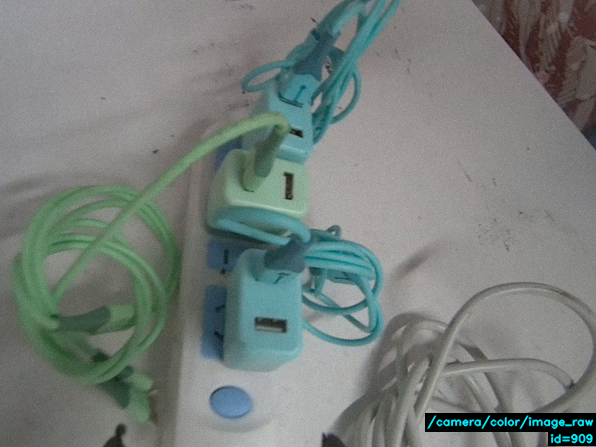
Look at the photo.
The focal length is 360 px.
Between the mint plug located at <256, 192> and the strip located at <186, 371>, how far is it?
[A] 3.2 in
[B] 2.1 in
A
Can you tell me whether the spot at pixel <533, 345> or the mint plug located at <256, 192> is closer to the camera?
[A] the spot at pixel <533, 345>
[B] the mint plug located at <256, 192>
B
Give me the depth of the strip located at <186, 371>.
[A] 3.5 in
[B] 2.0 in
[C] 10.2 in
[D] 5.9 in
D
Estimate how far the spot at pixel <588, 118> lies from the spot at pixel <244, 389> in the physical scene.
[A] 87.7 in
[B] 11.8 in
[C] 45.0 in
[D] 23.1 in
D
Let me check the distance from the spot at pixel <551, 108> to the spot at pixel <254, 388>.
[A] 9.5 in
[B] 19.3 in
B
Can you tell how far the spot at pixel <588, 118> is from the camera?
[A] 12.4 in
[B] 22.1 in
B
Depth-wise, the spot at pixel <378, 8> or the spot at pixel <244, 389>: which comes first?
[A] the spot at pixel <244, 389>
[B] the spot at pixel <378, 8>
A
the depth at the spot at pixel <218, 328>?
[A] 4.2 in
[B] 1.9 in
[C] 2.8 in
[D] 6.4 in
D
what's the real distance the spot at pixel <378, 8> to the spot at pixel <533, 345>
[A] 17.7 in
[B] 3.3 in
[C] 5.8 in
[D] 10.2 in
D
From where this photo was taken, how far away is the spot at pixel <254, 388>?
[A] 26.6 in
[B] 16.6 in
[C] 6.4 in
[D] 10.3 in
C
